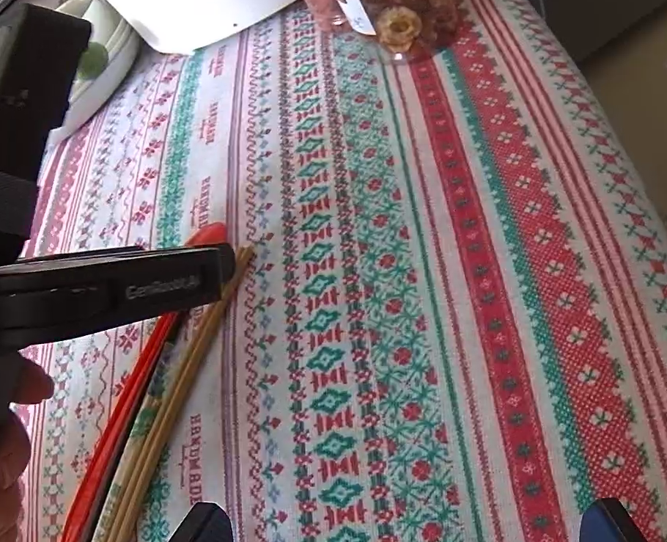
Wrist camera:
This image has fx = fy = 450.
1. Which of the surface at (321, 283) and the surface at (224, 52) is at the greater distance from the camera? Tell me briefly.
The surface at (224, 52), I'd say.
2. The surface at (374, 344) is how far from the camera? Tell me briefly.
It's roughly 0.209 m from the lens.
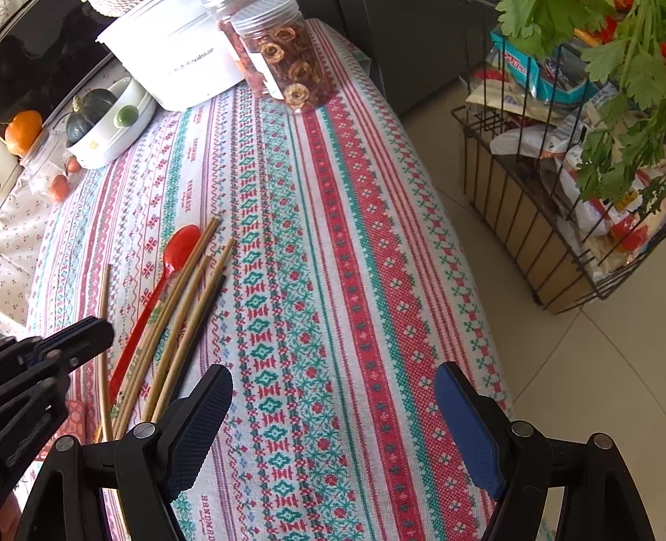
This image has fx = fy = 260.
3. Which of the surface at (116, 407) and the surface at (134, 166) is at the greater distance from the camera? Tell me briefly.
The surface at (134, 166), I'd say.
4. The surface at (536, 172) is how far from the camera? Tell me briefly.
It's roughly 0.287 m from the lens.
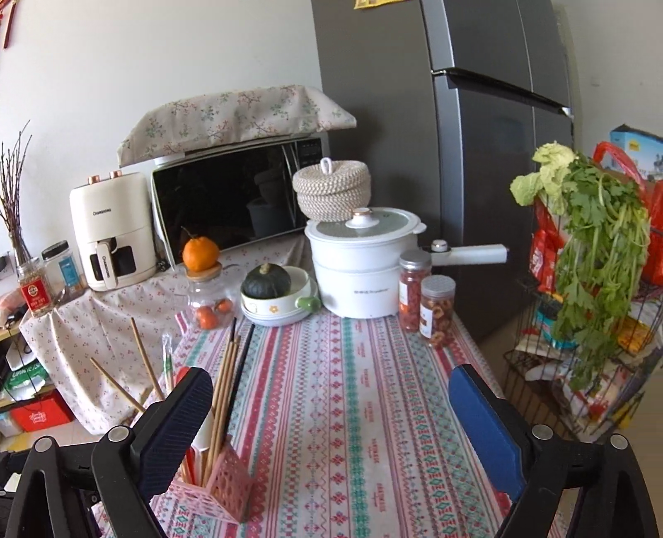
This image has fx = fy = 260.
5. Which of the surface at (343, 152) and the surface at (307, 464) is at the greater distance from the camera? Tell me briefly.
The surface at (343, 152), I'd say.
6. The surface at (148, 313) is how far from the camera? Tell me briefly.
It's roughly 0.732 m from the lens.
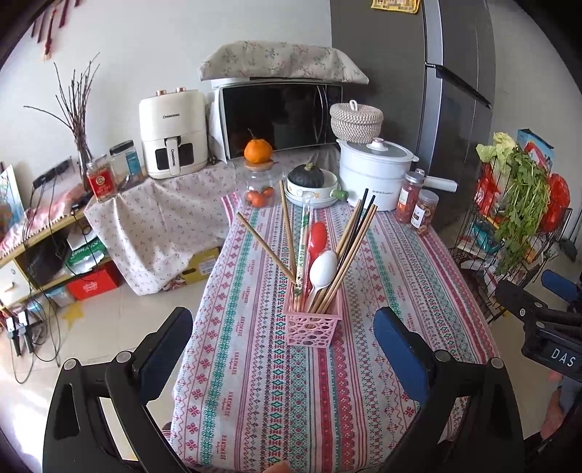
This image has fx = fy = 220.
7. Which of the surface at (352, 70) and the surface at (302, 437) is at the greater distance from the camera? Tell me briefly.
The surface at (352, 70), I'd say.
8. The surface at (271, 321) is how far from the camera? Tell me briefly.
It's roughly 0.379 m from the lens.
